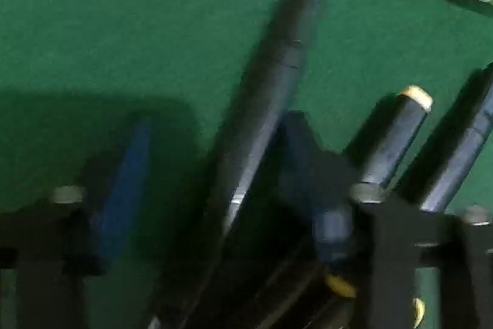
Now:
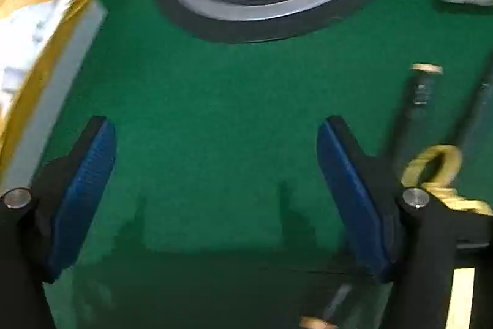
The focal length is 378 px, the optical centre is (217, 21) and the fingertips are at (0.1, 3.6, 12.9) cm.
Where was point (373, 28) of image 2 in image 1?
out of view
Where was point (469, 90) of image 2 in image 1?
[441, 120]
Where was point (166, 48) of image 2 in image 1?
out of view
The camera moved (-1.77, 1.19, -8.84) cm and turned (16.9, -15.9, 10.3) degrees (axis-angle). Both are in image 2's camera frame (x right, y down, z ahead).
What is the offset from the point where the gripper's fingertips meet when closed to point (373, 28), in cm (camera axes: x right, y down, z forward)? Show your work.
Match in image 1: out of view, so can't triangulate
Depth by eye ≈ 22.8 cm
Right of the camera ≈ 10.1 cm
Down from the camera ≈ 0.4 cm
From the fingertips = (right, down, depth) - fingertips = (10.1, 0.4, 22.8) - (0.1, 3.6, 12.9) = (10.0, -3.2, 9.9) cm
Between the fingers? no
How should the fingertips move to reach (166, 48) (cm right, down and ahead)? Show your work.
Match in image 1: out of view, so can't triangulate
Depth by eye ≈ 28.2 cm
Right of the camera = (x - centre x) * depth / focal length = (166 - 217) * 28.2 / 378 = -3.8 cm
Down from the camera = (y - centre y) * depth / focal length = (48 - 21) * 28.2 / 378 = 2.0 cm
From the fingertips = (right, down, depth) - fingertips = (-3.8, 2.0, 28.2) - (0.1, 3.6, 12.9) = (-3.9, -1.6, 15.3) cm
Between the fingers? no
